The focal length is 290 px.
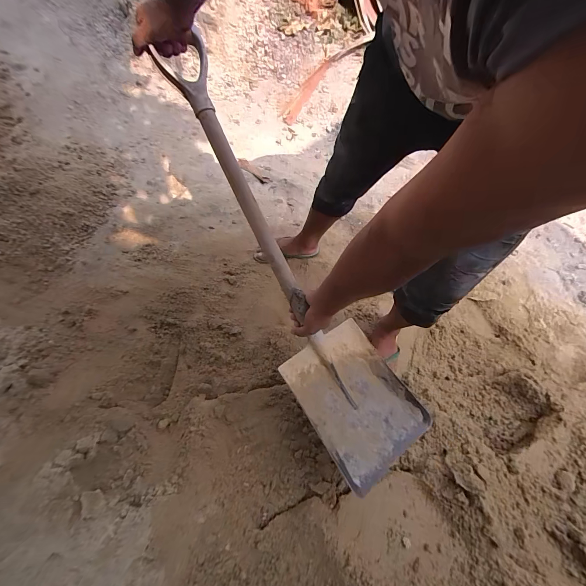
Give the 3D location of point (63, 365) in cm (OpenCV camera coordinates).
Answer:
(-68.6, 21.7, 87.4)

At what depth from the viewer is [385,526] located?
633 millimetres

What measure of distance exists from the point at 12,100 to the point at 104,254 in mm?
1557

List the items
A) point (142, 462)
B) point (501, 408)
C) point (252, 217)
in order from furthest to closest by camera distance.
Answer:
point (501, 408)
point (142, 462)
point (252, 217)

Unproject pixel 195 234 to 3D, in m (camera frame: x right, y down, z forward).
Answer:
(-0.406, -0.243, 1.216)

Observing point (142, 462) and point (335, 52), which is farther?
point (335, 52)

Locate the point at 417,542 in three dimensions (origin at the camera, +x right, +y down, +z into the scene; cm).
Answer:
(26.3, 53.0, 62.0)

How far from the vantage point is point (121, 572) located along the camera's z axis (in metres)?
0.572

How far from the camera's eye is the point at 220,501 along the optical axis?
2.138 ft

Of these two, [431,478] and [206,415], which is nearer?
[431,478]

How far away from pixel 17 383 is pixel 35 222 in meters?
0.628

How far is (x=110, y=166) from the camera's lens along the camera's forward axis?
4.583 feet

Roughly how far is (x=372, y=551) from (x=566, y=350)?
3.420 feet

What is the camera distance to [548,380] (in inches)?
39.67

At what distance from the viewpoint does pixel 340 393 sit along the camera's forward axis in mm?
671

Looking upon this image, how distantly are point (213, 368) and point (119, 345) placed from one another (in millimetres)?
314

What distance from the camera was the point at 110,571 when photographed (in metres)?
0.579

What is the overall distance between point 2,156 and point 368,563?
211.0cm

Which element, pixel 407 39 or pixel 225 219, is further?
pixel 225 219

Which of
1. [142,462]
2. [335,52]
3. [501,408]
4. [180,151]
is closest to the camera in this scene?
[142,462]

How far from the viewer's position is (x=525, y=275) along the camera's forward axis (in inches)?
48.45

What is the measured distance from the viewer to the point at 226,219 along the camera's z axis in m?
1.261

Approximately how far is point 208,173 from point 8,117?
52.13 inches
